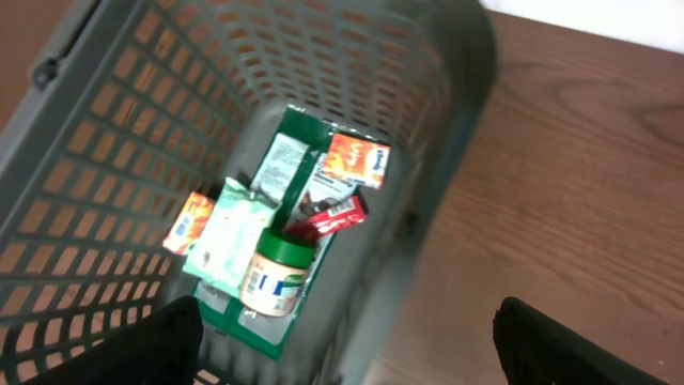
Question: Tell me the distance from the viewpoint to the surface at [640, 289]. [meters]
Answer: Roughly 0.420 meters

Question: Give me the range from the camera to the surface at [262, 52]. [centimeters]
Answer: Roughly 39.2 centimeters

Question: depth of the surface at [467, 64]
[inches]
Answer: Roughly 8.6 inches

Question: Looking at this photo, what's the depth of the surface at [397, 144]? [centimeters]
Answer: Roughly 45.5 centimeters

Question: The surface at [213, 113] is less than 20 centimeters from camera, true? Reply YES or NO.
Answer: NO

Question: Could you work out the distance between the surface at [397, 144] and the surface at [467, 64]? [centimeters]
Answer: Roughly 23.6 centimeters

